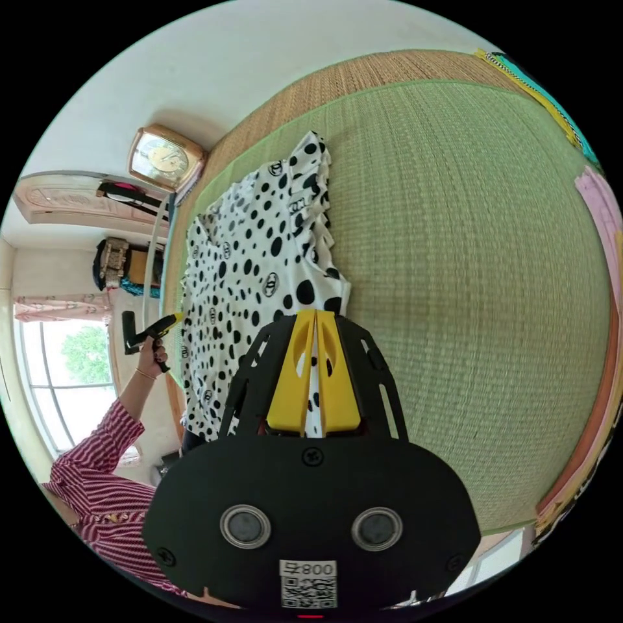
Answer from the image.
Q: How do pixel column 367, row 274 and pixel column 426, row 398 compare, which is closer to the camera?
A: pixel column 426, row 398
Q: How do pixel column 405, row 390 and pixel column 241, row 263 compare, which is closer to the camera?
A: pixel column 405, row 390
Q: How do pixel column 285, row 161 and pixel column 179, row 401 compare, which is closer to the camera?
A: pixel column 285, row 161
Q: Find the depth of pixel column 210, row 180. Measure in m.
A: I'd say 0.473 m.
